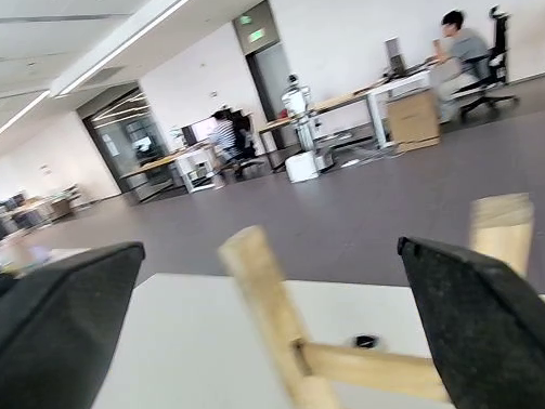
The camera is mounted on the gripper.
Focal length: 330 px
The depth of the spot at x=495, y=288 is 6.1 cm.
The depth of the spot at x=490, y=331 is 6.2 cm.
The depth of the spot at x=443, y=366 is 7.8 cm.
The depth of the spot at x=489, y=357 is 6.3 cm.
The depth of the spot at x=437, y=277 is 8.1 cm.
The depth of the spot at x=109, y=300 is 8.2 cm.
